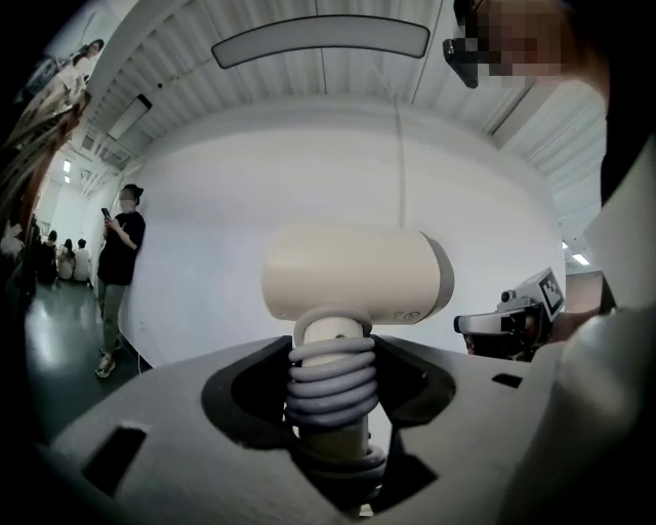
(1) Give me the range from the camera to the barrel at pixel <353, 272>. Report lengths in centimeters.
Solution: 9.6 centimeters.
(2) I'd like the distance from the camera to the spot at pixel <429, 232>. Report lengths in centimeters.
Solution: 69.8 centimeters.
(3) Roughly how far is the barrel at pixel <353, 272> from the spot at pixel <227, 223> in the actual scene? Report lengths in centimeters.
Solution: 95.9 centimeters.
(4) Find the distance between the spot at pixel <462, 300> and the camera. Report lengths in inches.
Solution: 24.9 inches.
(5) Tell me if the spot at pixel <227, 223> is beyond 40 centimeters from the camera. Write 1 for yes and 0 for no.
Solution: 1
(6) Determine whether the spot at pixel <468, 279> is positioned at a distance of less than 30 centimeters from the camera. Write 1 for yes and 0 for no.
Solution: 0
